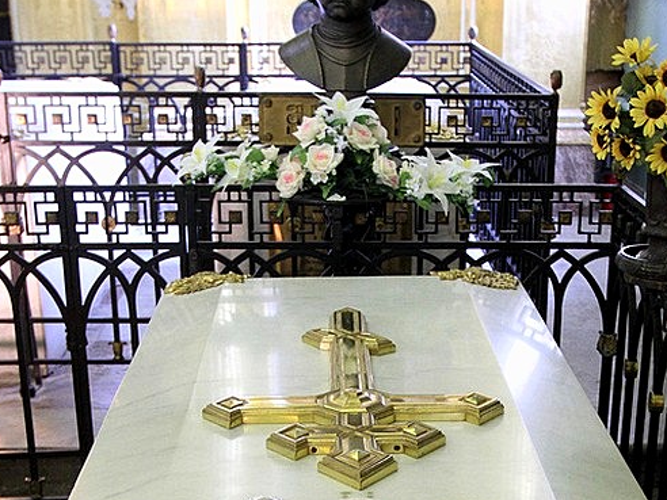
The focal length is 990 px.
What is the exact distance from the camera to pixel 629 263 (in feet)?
7.26

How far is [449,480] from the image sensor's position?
1.76 metres

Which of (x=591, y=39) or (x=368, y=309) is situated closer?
(x=368, y=309)

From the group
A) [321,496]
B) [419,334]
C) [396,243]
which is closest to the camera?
[321,496]

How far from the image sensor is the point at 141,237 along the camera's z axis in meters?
6.23

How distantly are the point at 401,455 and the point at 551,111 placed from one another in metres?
3.10

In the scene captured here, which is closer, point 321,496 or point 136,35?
point 321,496

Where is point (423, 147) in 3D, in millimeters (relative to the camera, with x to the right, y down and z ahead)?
(361, -412, 3936)

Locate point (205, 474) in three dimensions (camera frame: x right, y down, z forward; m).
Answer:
(-0.23, 0.40, 1.78)

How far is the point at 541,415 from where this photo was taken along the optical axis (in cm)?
201

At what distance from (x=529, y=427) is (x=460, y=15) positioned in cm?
720

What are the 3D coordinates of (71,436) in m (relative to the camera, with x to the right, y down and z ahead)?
(-1.21, 0.87, 4.63)

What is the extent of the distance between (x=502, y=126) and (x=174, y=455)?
422 cm

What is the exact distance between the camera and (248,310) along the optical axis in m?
2.65

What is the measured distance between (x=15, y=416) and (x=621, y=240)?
315 cm

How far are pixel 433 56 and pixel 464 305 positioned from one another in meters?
5.97

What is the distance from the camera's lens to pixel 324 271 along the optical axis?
3.31 metres

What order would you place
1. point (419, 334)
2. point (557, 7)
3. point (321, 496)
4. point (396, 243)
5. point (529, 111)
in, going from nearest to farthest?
point (321, 496), point (419, 334), point (396, 243), point (529, 111), point (557, 7)

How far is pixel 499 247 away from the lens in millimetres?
3187

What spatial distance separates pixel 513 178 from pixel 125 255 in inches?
94.0

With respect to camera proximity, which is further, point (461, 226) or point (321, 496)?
point (461, 226)

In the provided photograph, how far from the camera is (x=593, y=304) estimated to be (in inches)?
209

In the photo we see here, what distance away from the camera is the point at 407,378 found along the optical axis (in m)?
2.20
